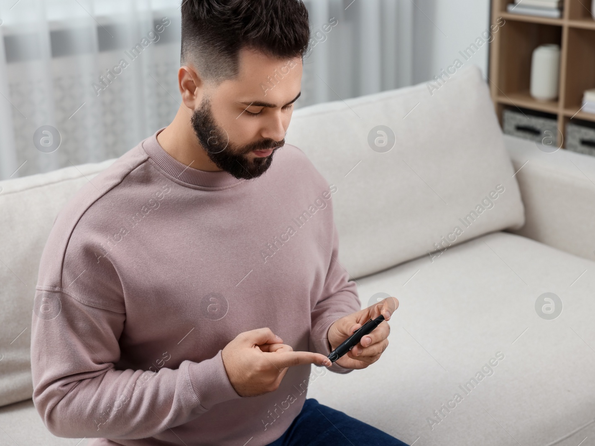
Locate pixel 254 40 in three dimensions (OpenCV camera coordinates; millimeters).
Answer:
(-61, -258, 942)

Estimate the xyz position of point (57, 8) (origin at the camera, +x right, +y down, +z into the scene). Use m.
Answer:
(-0.83, -0.74, 2.32)

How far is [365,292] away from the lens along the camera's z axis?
5.82ft

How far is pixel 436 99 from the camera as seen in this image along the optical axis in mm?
1958

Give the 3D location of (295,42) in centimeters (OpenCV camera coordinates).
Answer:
(0, -26, 97)

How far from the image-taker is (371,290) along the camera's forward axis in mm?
1780

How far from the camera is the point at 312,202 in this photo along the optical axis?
1.23 m

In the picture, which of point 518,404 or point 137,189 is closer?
point 137,189

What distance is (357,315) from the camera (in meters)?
1.12

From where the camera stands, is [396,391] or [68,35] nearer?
[396,391]

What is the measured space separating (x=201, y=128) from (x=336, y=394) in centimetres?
72

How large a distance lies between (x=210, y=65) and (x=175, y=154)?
0.52 feet

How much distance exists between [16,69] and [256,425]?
1.68m

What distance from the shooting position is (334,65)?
9.91 ft

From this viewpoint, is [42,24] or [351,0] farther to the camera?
[351,0]

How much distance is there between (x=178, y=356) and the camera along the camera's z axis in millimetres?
1054

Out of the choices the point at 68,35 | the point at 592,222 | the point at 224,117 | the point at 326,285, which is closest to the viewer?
the point at 224,117

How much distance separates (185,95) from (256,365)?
414 millimetres

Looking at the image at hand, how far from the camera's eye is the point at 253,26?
941 mm

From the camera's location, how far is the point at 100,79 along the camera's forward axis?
240cm

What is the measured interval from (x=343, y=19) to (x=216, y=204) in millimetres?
2119

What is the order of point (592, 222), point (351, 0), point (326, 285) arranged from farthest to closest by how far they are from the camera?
point (351, 0)
point (592, 222)
point (326, 285)

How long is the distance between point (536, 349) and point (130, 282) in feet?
3.28
